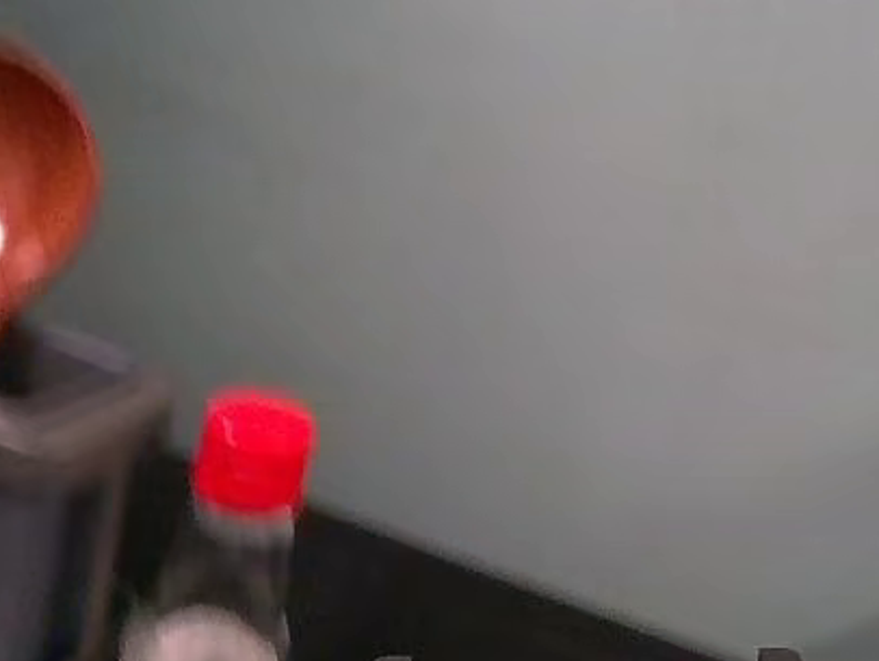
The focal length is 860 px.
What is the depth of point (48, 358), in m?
0.24
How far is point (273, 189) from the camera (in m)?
0.77
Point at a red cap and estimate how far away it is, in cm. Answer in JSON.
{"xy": [256, 434], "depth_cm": 22.1}
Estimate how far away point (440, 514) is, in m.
0.84
